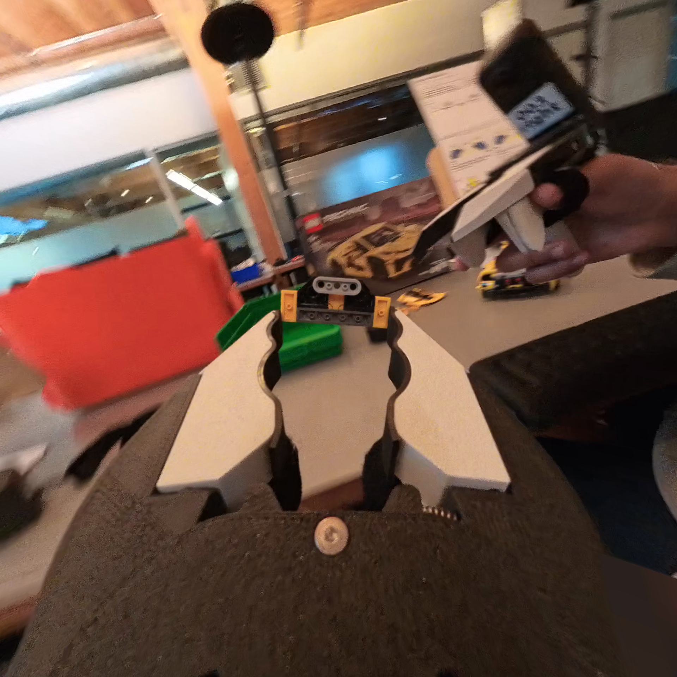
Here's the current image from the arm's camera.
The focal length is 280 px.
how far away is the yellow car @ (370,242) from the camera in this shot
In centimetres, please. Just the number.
74.9
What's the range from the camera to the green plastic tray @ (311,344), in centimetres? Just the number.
48.2
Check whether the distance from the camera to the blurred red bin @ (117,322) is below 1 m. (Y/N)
Y
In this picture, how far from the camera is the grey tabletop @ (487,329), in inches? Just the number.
17.1
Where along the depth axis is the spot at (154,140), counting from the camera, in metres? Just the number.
3.367
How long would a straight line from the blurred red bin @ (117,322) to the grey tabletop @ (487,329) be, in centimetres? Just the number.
69.6
